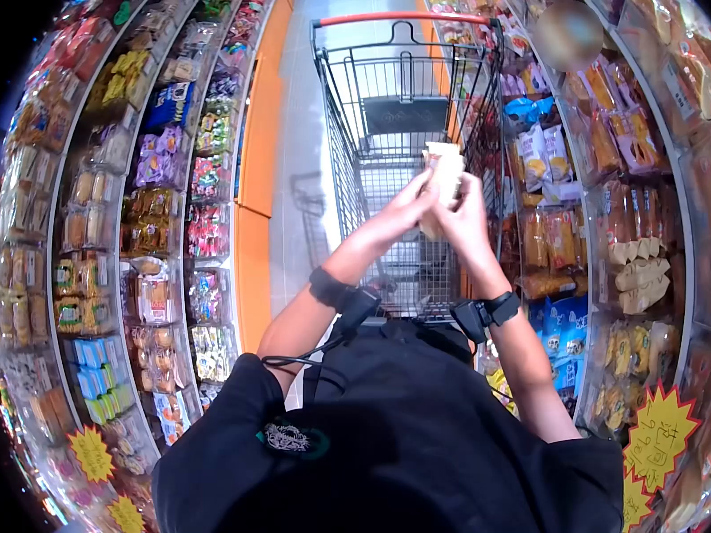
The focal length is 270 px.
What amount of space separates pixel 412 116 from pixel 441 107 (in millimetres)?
99

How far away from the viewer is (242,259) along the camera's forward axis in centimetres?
123.6

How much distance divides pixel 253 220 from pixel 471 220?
120.8cm

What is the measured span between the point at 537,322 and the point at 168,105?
142.6 cm

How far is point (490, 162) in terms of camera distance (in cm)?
82.7

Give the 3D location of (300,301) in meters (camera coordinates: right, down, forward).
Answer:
(-0.074, 0.047, 0.361)

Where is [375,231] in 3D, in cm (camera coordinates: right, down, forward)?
(2.5, -4.5, 34.4)

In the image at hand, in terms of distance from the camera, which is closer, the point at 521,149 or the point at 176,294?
the point at 521,149

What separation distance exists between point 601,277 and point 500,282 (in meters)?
0.262

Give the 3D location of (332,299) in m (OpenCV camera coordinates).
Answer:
(-0.031, 0.044, 0.364)

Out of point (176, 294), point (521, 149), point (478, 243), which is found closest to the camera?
point (478, 243)

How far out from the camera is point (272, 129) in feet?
4.626

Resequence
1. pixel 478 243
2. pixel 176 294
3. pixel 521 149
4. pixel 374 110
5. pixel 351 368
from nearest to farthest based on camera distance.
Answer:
pixel 478 243
pixel 351 368
pixel 521 149
pixel 374 110
pixel 176 294

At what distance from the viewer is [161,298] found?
78.7 centimetres

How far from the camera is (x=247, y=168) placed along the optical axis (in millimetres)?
1235

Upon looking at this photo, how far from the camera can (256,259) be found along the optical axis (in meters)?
1.323

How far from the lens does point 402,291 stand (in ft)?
4.780

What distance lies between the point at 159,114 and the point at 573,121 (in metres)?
1.302

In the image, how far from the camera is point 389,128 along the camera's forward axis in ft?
2.647

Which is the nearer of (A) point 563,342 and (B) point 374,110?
(A) point 563,342

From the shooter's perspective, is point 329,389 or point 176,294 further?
point 176,294

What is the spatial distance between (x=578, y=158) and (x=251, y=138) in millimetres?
1372

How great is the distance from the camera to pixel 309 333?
35.9 centimetres
